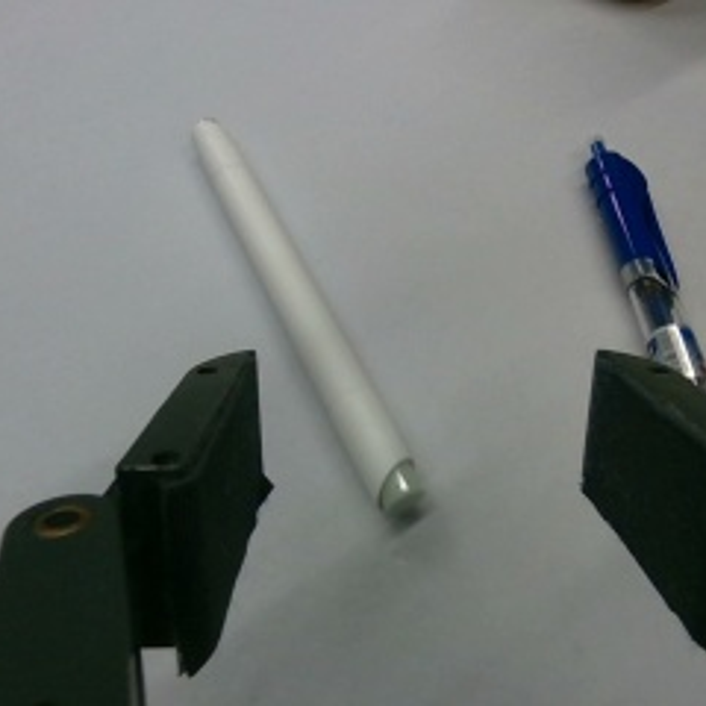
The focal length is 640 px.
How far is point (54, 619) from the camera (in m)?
0.054
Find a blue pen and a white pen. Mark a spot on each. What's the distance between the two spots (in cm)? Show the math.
Blue pen: at (619, 183), depth ≈ 18.8 cm
White pen: at (366, 430), depth ≈ 15.4 cm
Difference in the image plane ≈ 10.1 cm
Depth difference = 18.8 - 15.4 = 3.4 cm
Distance = sqrt(difference in the image plane^2 + depth difference^2) = sqrt(10.1^2 + 3.4^2) = 10.7 cm
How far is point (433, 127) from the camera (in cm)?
22.2
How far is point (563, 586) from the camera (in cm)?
13.8
